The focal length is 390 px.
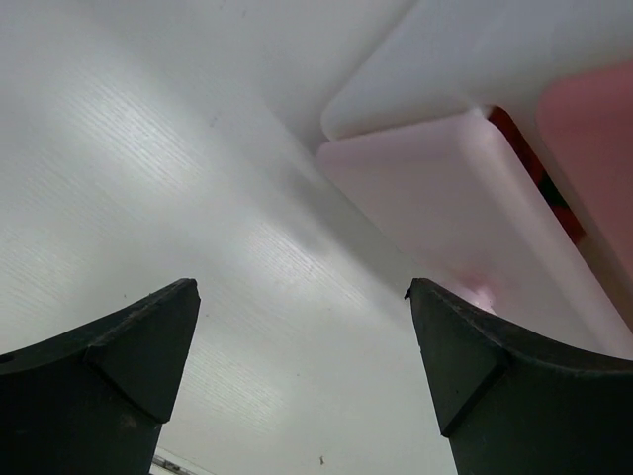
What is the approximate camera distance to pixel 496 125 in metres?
0.186

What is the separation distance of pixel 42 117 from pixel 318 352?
0.359 meters

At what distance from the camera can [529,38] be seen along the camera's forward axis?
0.161 metres

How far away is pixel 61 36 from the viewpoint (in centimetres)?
31.5

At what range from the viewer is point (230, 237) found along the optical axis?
39.9 cm

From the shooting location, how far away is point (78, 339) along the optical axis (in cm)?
8.7

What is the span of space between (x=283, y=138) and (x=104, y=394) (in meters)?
0.351

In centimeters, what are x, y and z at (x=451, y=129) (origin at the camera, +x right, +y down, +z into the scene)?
(6.5, -5.6, 19.0)

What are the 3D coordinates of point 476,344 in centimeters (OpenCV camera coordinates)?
(3.7, 2.4, 9.0)

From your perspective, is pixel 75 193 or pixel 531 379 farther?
pixel 75 193

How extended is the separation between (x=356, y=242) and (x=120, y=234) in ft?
0.827

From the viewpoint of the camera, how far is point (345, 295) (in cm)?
46.5

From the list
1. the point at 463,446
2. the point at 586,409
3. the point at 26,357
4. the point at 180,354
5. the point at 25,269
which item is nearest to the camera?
the point at 586,409

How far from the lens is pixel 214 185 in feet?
1.260

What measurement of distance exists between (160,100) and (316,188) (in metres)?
0.177

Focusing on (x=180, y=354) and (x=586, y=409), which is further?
(x=180, y=354)

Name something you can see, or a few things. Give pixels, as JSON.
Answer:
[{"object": "thin dark red strip", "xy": [534, 168]}]

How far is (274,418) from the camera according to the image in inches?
17.59
